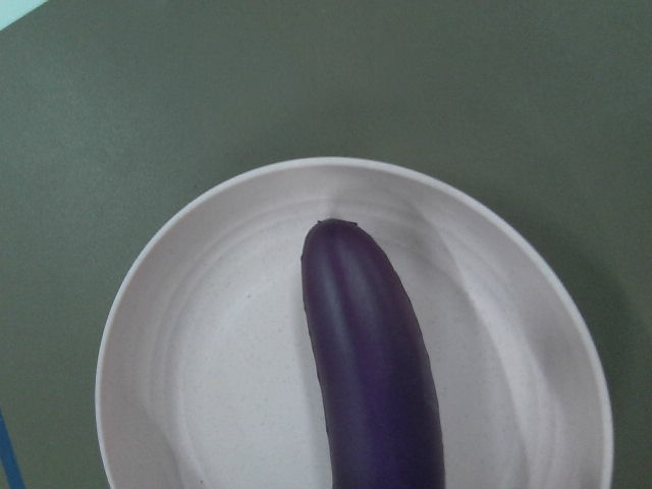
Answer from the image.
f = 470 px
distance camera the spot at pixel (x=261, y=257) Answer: about 21.2cm
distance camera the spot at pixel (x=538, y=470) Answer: about 18.4cm
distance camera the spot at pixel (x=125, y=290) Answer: about 19.9cm
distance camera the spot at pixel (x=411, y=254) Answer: about 19.7cm
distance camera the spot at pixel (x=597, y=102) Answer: about 18.3cm
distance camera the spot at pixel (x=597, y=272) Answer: about 18.6cm
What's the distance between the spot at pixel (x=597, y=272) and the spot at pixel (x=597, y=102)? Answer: about 6.6cm
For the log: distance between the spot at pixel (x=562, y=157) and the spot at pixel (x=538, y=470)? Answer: about 12.3cm
